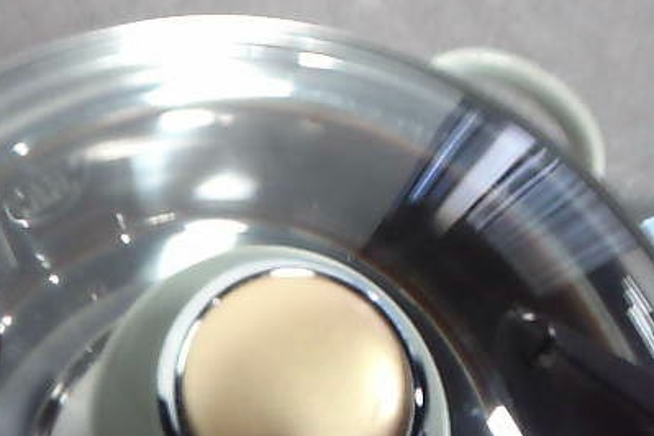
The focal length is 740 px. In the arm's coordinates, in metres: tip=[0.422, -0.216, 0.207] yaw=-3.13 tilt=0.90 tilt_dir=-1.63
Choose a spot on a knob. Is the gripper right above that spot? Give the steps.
Knob: pixel (292, 387)
Spot straight below the gripper: (252, 333)
Gap right in the picture ≈ 0.006 m
Gap up in the picture ≈ -0.010 m
Picture right, in the arm's axes = (cos(yaw), sin(yaw)) = (cos(-3.13), sin(-3.13)) = (-1.000, -0.012)
Picture up, in the arm's axes = (-sin(yaw), cos(yaw)) = (0.012, -1.000)
Move = gap right × picture right + gap up × picture up = 0.006 × (-1.000, -0.012) + (-0.010) × (0.012, -1.000) = (-0.006, 0.010) m
New position = tip + move = (0.422, -0.216) + (-0.006, 0.010) = (0.416, -0.206) m
Length of the move = √((-0.006)² + 0.010²) = 0.012 m
Lined up (within 0.02 m)? 0.012 < 0.02, so yes
